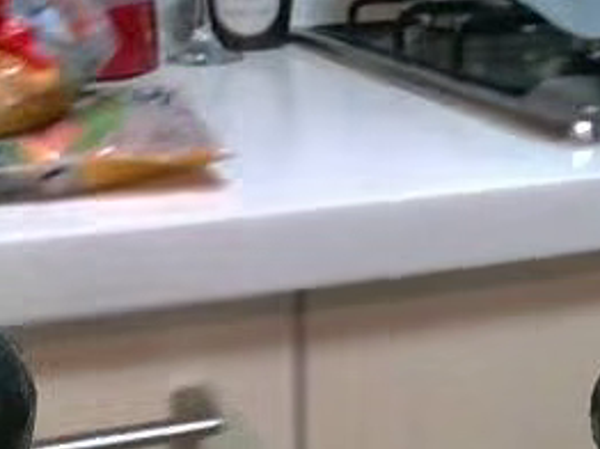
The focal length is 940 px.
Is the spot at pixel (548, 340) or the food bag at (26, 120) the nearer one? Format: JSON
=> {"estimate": "food bag at (26, 120)"}
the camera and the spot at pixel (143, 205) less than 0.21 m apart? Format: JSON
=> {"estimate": false}
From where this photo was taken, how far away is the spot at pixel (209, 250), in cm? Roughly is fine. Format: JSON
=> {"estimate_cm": 35}
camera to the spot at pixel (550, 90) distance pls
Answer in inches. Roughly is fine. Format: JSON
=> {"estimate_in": 20}
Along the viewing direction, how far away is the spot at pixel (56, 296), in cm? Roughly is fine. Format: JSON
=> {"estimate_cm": 33}
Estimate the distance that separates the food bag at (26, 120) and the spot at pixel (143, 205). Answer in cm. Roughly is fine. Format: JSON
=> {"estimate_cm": 5}
